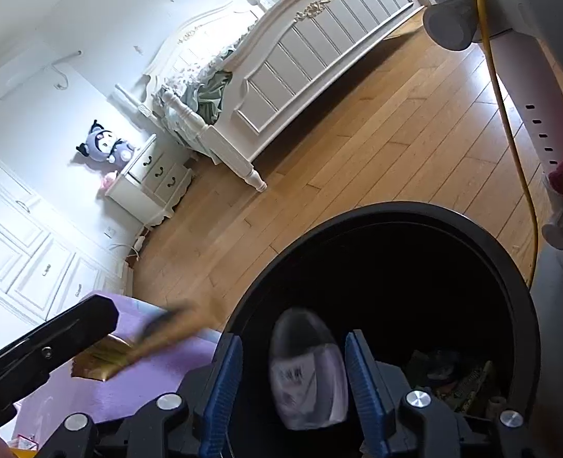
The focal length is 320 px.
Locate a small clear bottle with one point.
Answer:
(308,377)

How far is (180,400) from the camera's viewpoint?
7.4 centimetres

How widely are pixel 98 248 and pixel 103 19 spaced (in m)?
2.574

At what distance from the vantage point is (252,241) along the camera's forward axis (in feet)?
4.528

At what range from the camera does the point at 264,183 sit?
165.0cm

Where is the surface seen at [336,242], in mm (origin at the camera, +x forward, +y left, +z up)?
(303, -53, -12)

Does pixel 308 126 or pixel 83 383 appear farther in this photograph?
pixel 308 126

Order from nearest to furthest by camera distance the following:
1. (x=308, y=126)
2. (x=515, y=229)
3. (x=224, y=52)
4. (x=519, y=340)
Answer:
(x=519, y=340)
(x=515, y=229)
(x=224, y=52)
(x=308, y=126)

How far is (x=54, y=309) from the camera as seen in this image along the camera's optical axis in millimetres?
1257

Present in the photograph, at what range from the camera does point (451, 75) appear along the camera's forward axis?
118.3 centimetres

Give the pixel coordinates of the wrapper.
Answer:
(128, 347)

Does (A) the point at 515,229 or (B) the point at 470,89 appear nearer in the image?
(A) the point at 515,229

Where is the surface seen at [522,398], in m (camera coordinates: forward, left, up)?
(0.110, -0.123, -0.082)

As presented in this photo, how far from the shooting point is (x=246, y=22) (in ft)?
10.328

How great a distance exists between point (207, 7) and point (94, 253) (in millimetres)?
2918

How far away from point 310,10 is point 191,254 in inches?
61.30

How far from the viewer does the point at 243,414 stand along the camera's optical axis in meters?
0.264

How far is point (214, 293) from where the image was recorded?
132.4 cm

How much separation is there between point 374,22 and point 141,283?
2.373 meters

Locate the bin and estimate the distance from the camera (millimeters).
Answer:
(404, 223), 248 millimeters
